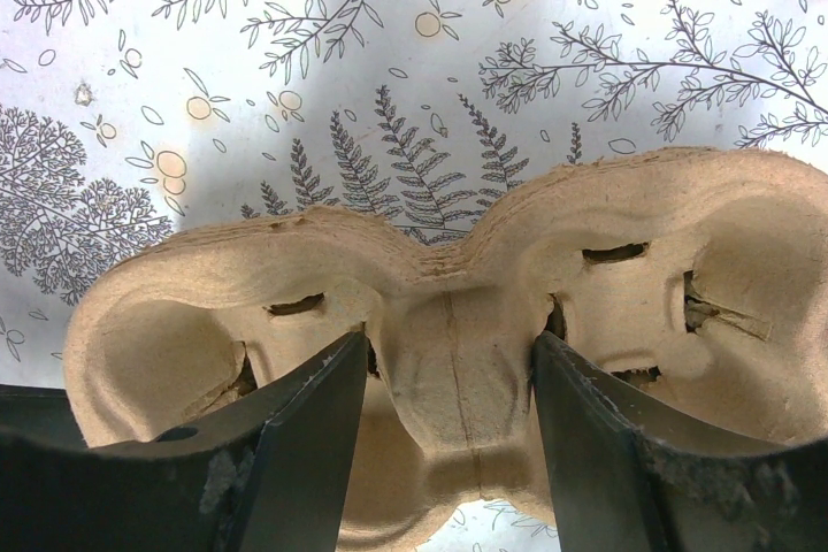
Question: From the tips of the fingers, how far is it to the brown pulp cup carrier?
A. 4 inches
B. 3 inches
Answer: B

